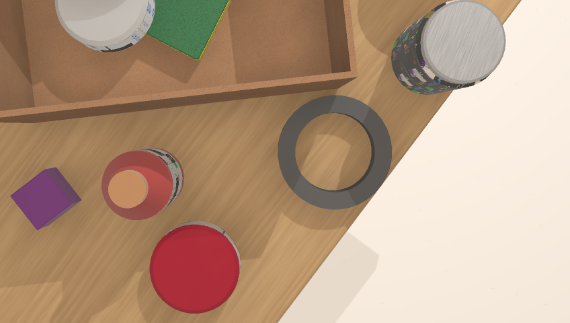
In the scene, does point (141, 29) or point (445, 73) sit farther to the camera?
point (141, 29)

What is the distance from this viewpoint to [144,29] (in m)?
0.699

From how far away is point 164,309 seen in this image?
0.759 metres

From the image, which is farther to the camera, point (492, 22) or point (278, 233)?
point (278, 233)

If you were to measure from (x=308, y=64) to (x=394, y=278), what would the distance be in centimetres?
90.8

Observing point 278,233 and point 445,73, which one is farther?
point 278,233

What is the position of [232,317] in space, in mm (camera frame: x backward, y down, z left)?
(-760, 154, 52)

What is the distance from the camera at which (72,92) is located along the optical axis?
0.745m

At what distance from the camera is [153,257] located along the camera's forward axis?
0.723 meters

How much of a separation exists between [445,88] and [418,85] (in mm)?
55

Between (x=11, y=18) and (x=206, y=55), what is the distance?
182mm

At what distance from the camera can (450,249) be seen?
5.143 feet

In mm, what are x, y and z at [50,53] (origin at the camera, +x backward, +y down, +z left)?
(-743, -104, 227)

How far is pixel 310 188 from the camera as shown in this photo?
73.2 cm

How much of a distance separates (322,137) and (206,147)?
114mm

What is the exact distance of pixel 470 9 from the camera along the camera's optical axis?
60.0 cm

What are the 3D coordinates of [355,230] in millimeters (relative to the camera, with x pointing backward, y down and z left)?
(-1562, 140, -143)

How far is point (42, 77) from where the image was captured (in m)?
0.744

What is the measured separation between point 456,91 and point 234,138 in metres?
0.902

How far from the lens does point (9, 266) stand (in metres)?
0.754

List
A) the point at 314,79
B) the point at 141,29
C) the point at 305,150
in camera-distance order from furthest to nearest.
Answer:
the point at 305,150 → the point at 141,29 → the point at 314,79

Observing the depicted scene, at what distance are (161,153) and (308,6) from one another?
0.201 metres

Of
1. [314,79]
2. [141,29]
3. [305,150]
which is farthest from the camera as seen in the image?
[305,150]
